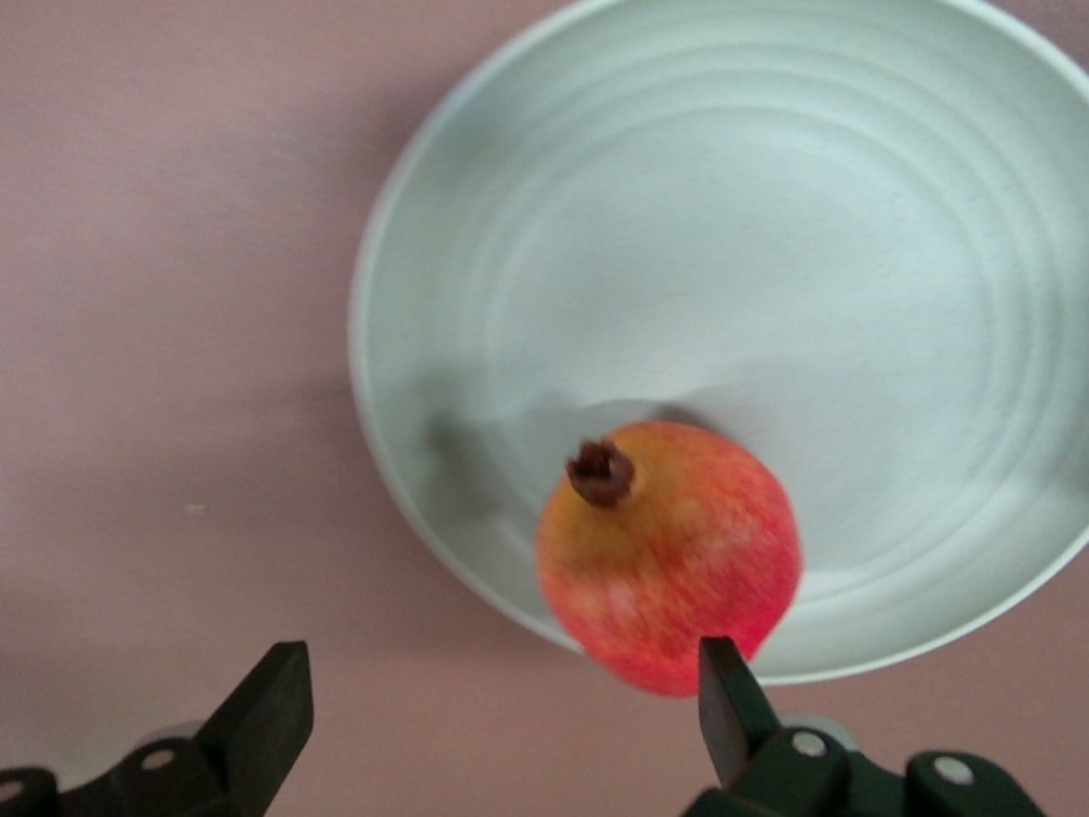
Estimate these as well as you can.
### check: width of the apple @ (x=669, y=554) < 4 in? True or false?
true

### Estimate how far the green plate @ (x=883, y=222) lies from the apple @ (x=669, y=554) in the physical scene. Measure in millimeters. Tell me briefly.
The Euclidean distance from the apple @ (x=669, y=554) to the green plate @ (x=883, y=222) measures 108 mm.

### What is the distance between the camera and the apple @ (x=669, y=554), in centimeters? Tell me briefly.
The apple @ (x=669, y=554) appears at a camera distance of 17.8 cm.

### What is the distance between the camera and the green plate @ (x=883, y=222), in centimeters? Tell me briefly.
The distance between the lens and the green plate @ (x=883, y=222) is 18.0 cm.

